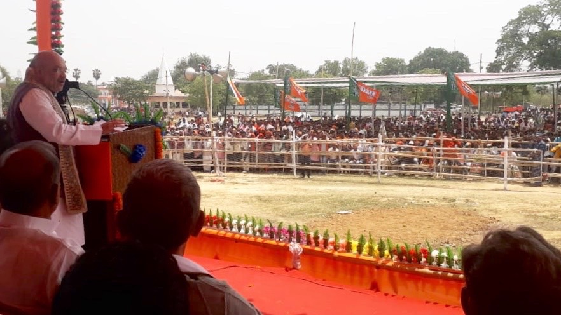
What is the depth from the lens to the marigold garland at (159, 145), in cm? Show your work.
Opposite edges: (158, 127), (159, 158)
True span across the view ~ 17.9 cm
Span in the image = sqrt((159 - 158)**2 + (158 - 127)**2) = 31 px
Focal length ~ 520 px
Distance = focal length * true span / span in the image = 520 * 17.9 / 31 = 300.3 cm
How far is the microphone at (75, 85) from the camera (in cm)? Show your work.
Opposite edges: (56, 98), (108, 110)
True span across the view ~ 29.1 cm
Span in the image = sqrt((108 - 56)**2 + (110 - 98)**2) = 53 px
Distance = focal length * true span / span in the image = 520 * 29.1 / 53 = 285.5 cm
